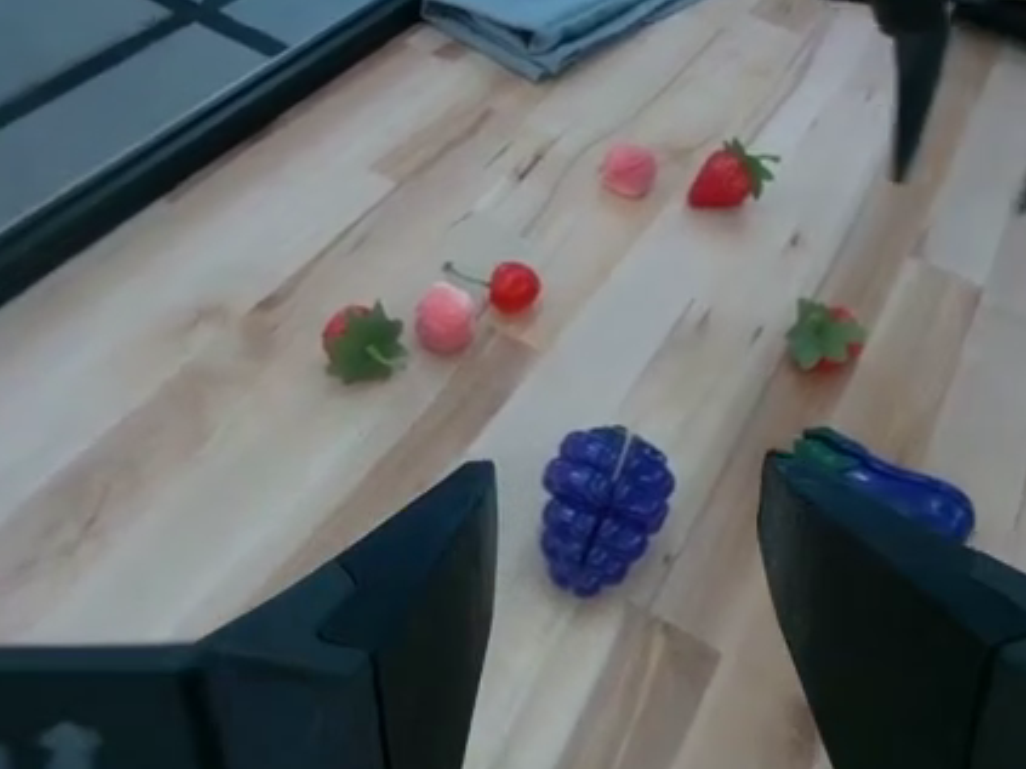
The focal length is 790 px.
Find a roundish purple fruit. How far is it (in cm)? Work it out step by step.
Location: (605, 476)
Opposite edges: (554, 580), (639, 438)
Apparent size = √((639 - 554)² + (580 - 438)²) = 165 px
Physical size ≈ 6.2 cm
Distance from the camera = focal length · physical size / apparent size = 790 · 6.2 / 165 = 29.7 cm
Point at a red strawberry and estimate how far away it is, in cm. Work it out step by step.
Location: (733, 175)
Opposite edges: (701, 165), (760, 194)
Apparent size = √((760 - 701)² + (194 - 165)²) = 66 px
Physical size ≈ 3.7 cm
Distance from the camera = focal length · physical size / apparent size = 790 · 3.7 / 66 = 44.3 cm
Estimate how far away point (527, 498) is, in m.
0.330
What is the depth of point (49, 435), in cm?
33.0
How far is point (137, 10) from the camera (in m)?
2.040
